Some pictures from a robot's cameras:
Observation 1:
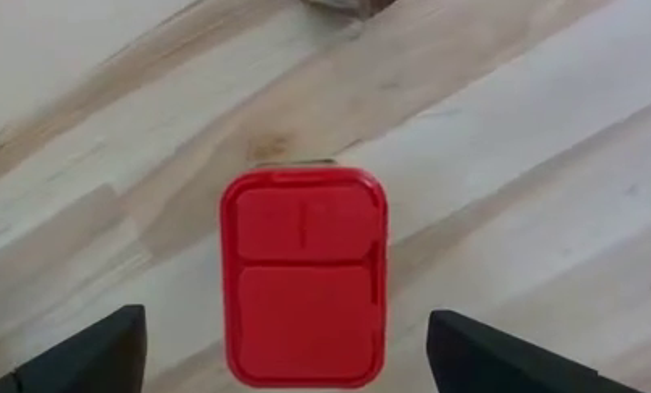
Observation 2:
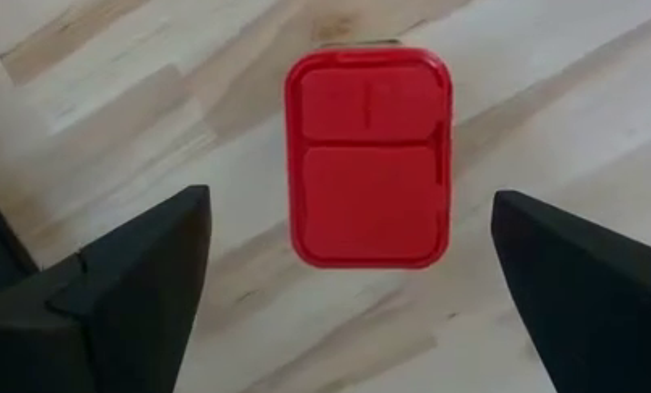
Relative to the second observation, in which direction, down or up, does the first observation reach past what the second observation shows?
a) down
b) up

b) up

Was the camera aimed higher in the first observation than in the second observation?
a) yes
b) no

a) yes

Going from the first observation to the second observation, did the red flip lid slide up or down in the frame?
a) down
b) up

b) up

